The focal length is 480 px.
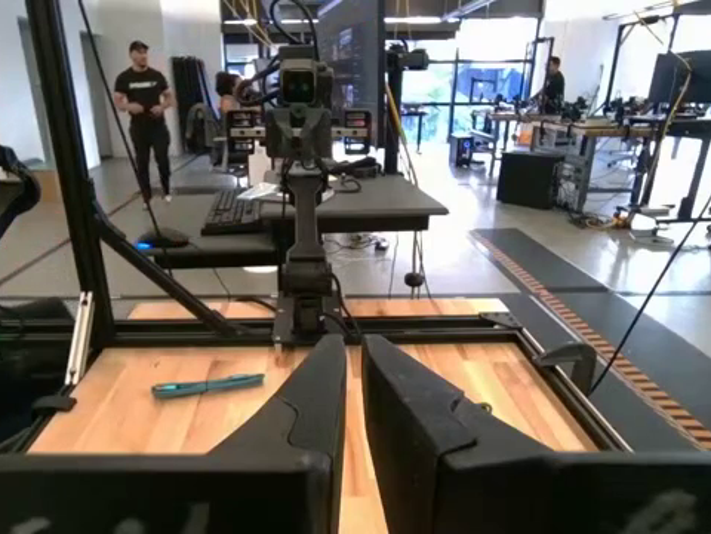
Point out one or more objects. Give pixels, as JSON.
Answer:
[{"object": "person", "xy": [145, 103]}]

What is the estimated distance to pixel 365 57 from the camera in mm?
1185

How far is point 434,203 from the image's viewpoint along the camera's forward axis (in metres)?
1.234

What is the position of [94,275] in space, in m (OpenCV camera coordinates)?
(-0.429, 0.013, 0.751)

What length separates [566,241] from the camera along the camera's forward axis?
161.18 inches

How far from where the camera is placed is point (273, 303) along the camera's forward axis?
965 millimetres

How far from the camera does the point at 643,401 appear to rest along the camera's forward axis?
2.099 meters

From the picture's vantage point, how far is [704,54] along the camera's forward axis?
3.970 metres

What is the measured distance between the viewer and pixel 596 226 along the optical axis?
4534 mm

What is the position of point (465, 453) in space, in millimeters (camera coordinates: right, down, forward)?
(13, 23, 60)

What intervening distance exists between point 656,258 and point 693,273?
0.303 metres

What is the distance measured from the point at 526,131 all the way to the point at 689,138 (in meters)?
1.518

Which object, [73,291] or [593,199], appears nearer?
[73,291]

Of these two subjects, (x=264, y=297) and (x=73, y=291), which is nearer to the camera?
(x=264, y=297)

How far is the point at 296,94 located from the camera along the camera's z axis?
0.614 meters

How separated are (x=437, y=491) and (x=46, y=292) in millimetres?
3439

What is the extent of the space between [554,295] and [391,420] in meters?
3.206

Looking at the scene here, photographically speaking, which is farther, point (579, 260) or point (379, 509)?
point (579, 260)
